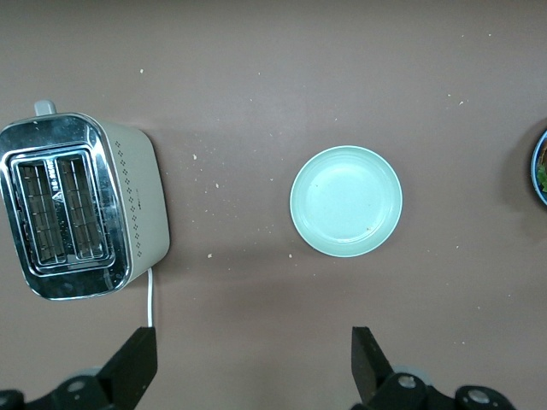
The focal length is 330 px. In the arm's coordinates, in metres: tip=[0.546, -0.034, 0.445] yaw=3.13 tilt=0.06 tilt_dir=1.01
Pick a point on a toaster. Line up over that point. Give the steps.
Toaster: at (82, 192)
Going straight down, the gripper lands at: (278, 207)
Error right in the picture ≈ -0.269 m
Error up in the picture ≈ 0.048 m
Picture right, in the arm's axes = (cos(yaw), sin(yaw)) = (cos(3.13), sin(3.13)) = (-1.000, 0.012)
Picture up, in the arm's axes = (-sin(yaw), cos(yaw)) = (-0.012, -1.000)
Move = error right × picture right + error up × picture up = -0.269 × (-1.000, 0.012) + 0.048 × (-0.012, -1.000) = (0.268, -0.051) m
Target = tip + move = (0.546, -0.034) + (0.268, -0.051) = (0.814, -0.085) m
Length of the move = √(0.268² + (-0.051)²) = 0.273 m
Lined up before moving (within 0.02 m)? 0.273 ≥ 0.02, so no
